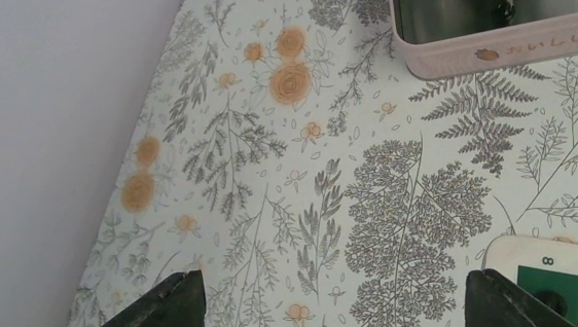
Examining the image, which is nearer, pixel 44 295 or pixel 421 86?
pixel 421 86

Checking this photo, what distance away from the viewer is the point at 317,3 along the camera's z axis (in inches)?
16.01

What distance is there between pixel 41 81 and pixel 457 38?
1.062 ft

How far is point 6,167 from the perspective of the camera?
364mm

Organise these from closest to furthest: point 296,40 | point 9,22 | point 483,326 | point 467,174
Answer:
point 483,326 < point 467,174 < point 9,22 < point 296,40

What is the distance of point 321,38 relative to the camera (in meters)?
0.395

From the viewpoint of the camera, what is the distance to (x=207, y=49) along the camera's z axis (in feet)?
1.472

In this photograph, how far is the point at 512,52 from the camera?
11.77 inches

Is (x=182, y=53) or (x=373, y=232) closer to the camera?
(x=373, y=232)

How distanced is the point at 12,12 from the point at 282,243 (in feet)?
0.879

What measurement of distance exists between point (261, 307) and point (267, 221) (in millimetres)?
67

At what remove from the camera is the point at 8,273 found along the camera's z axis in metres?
0.387

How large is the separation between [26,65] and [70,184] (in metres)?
0.114

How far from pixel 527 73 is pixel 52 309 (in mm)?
456

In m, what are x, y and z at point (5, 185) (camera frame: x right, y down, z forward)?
(-0.221, 0.017, 0.366)

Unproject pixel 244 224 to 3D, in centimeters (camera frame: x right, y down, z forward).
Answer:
(-3.7, 5.1, 38.3)

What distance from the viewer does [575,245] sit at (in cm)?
27.4

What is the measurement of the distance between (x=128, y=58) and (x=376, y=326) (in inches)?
13.22

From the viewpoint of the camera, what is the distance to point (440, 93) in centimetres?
33.7

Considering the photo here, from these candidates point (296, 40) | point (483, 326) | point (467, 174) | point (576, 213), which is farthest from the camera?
point (296, 40)

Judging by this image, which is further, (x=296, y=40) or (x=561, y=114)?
(x=296, y=40)

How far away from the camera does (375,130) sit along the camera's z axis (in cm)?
35.2

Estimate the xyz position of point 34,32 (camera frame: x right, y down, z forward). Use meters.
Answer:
(-0.199, -0.103, 0.357)
